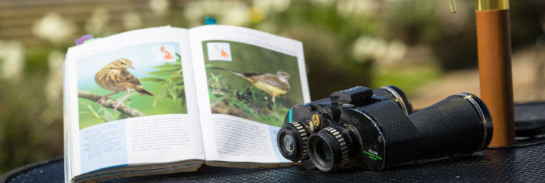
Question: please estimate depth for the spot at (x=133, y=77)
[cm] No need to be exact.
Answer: The spot at (x=133, y=77) sits about 113 centimeters away.

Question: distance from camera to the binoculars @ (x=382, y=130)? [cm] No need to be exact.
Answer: It's about 101 centimeters away.

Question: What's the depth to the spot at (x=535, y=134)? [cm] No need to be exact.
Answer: Roughly 118 centimeters.

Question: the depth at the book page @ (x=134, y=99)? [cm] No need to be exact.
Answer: It's about 111 centimeters away.

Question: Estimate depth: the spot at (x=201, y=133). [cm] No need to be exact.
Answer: That's 111 centimeters.

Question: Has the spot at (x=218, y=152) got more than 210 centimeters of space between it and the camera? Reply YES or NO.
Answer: NO

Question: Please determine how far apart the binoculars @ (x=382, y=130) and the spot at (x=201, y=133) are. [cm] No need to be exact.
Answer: About 23 centimeters apart.

